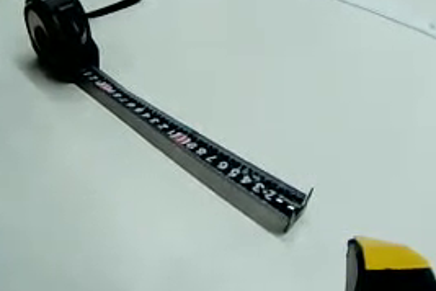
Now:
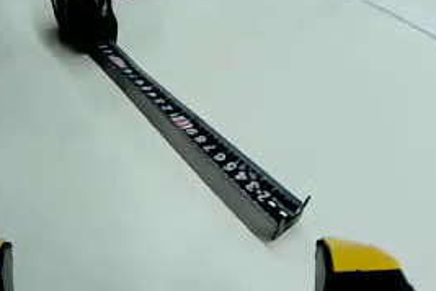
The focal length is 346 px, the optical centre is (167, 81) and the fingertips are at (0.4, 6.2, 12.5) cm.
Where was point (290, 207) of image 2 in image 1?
[296, 201]
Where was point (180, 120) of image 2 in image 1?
[178, 136]
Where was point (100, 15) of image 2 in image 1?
[80, 43]
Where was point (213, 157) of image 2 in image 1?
[216, 167]
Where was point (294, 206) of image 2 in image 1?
[300, 199]
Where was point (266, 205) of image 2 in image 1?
[275, 202]
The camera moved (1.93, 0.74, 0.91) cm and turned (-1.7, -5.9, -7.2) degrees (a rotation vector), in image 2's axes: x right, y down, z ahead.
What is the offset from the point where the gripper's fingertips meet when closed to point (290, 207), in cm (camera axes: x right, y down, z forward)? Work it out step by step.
In image 1: (296, 201)
Lens distortion: large, but it mostly cancels out here
With the camera's turn undone = (296, 201) rotated by (1.7, 5.9, 7.2) degrees = (320, 212)
Disparity in x = 320 - 290 = 30 px
Pixels from centre = 320 - 167 = 153 px
Depth = (focal length * move right - pixels from centre * move ahead) / disparity = (346 * 1.93 - 153 * 0.91) / 30 = (667.78 - 139.23) / 30 = 528.55 / 30 = 17.6 cm
Right of the camera ~ 6.9 cm
Down from the camera ~ 7.0 cm
From the fingertips = (right, down, depth) - fingertips = (6.9, 7.0, 17.6) - (0.4, 6.2, 12.5) = (6.5, 0.8, 5.1) cm
Between the fingers? no
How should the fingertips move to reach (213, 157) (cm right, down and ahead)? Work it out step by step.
In image 1: (216, 167)
Lens distortion: small
With the camera's turn undone = (216, 167) rotated by (1.7, 5.9, 7.2) degrees = (242, 165)
Disparity in x = 242 - 213 = 29 px
Pixels from centre = 242 - 167 = 75 px
Depth = (focal length * move right - pixels from centre * move ahead) / disparity = (346 * 1.93 - 75 * 0.91) / 29 = (667.78 - 68.25) / 29 = 599.53 / 29 = 20.7 cm
Right of the camera = (x - centre x) * depth / focal length = (213 - 167) * 20.7 / 346 = 2.8 cm
Down from the camera = (y - centre y) * depth / focal length = (157 - 81) * 20.7 / 346 = 4.5 cm
From the fingertips = (right, down, depth) - fingertips = (2.8, 4.5, 20.7) - (0.4, 6.2, 12.5) = (2.4, -1.7, 8.2) cm
Between the fingers? no
